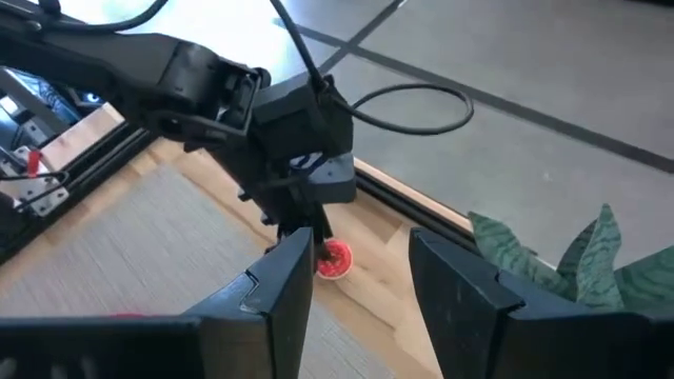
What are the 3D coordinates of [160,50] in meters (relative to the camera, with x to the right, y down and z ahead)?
(-0.130, -0.103, 0.251)

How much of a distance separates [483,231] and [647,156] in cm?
171.4

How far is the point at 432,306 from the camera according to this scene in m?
0.09

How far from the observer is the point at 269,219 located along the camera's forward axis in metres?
0.37

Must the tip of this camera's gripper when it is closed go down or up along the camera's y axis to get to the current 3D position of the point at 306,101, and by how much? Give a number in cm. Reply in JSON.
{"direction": "up", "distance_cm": 8.4}

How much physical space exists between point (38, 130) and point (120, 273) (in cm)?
142.7

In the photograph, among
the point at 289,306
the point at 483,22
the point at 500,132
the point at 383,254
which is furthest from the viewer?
the point at 483,22

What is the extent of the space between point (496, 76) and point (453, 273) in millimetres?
2009

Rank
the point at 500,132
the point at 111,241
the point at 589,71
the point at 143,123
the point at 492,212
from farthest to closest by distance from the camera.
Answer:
the point at 589,71 > the point at 500,132 > the point at 492,212 > the point at 111,241 > the point at 143,123

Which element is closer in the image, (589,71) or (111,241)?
(111,241)

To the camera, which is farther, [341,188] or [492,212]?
[492,212]

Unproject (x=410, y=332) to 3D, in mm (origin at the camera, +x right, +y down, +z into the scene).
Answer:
(84, 162, 388)

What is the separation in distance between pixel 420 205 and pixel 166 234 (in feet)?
1.21

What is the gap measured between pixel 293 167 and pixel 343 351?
218 mm

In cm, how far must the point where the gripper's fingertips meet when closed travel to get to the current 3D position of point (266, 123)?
19.0

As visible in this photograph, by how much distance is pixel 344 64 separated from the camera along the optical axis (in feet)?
6.63

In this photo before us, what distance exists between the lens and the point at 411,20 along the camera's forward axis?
2169mm

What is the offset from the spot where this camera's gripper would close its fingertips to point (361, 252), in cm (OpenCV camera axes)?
(2.3, 6.3, 34.0)

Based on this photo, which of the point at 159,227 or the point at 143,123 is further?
the point at 159,227

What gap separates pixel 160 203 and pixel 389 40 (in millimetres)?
1901

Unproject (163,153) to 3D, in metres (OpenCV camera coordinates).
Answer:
(-0.301, -0.064, 0.597)

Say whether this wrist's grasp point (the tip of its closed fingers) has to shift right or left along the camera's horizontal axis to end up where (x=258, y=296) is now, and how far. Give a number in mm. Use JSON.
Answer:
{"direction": "left", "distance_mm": 25}

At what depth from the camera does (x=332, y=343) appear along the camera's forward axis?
15.46 inches

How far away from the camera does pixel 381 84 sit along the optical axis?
1.89 m

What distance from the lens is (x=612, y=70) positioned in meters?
1.72

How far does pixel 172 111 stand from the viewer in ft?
0.81

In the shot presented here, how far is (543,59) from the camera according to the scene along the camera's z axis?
5.994ft
